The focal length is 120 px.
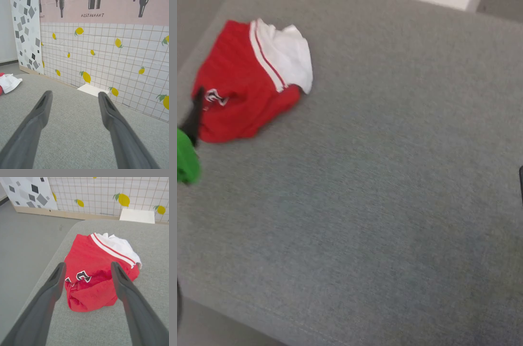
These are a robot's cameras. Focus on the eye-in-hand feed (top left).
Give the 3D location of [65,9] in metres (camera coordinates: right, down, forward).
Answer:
(-0.145, -0.598, 0.900)

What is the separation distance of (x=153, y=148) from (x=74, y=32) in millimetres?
906

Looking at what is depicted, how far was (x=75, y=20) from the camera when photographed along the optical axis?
2.933 feet

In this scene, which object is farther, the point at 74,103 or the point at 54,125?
the point at 74,103

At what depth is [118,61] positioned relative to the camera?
82.7 cm

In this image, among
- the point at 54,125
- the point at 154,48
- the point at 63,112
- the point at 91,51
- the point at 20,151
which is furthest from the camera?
the point at 91,51

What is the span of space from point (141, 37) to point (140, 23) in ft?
0.265

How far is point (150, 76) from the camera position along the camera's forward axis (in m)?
0.756

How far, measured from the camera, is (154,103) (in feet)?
2.616

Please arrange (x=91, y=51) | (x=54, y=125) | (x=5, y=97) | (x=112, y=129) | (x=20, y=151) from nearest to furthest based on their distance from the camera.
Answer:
(x=20, y=151) < (x=112, y=129) < (x=54, y=125) < (x=5, y=97) < (x=91, y=51)

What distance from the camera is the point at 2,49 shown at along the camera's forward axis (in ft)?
5.521

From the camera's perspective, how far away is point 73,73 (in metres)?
1.082

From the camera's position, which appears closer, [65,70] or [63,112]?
[63,112]

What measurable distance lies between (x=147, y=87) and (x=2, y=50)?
2009 millimetres

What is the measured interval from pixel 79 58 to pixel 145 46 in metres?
0.478

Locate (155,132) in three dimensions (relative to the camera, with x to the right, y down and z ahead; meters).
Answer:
(0.168, 0.114, 0.292)

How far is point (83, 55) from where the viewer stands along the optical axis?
3.158ft

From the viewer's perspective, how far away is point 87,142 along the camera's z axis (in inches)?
9.27

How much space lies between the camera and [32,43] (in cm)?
125.9

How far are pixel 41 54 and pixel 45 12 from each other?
41.7 cm

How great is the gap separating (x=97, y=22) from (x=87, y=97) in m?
0.634

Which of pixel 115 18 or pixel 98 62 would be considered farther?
pixel 98 62

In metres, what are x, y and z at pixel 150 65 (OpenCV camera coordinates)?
(0.396, -0.112, 0.737)
